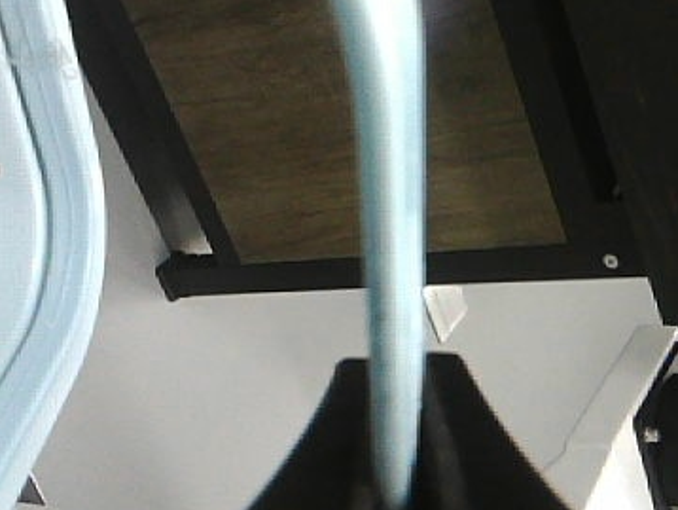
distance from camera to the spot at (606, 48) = 0.712m
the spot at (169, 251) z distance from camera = 1.246m
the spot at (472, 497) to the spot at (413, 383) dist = 0.022m
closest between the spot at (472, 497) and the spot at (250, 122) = the spot at (472, 497)
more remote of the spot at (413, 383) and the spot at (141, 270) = the spot at (141, 270)
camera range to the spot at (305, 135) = 0.990m
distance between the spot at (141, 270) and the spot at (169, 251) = 0.055m
